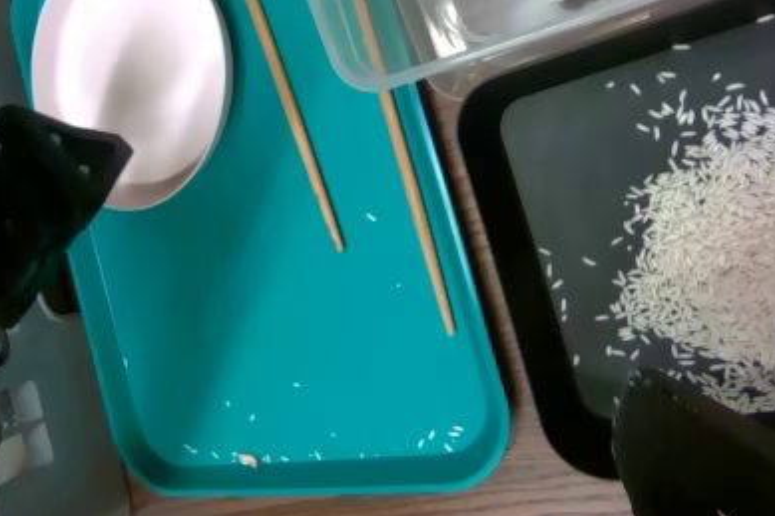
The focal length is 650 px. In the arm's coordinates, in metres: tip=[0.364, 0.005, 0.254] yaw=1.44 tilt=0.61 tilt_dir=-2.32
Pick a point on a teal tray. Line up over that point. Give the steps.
Teal tray: pixel (275, 353)
Going straight down, the gripper lands at: (565, 196)
Error right in the image ~ -0.169 m
Error up in the image ~ -0.116 m
Image right, in the arm's axes = (cos(yaw), sin(yaw)) = (cos(1.44), sin(1.44)) = (0.130, 0.991)
Image up, in the arm's axes = (-sin(yaw), cos(yaw)) = (-0.991, 0.130)
Move = error right * image right + error up * image up = -0.169 * (0.130, 0.991) + (-0.116) * (-0.991, 0.130) = (0.093, -0.183) m
Target = tip + move = (0.364, 0.005) + (0.093, -0.183) = (0.457, -0.178) m
Distance to move = sqrt(0.093**2 + (-0.183)**2) = 0.205 m
Lined up to begin with (within 0.02 m)? 0.205 >= 0.02, so no
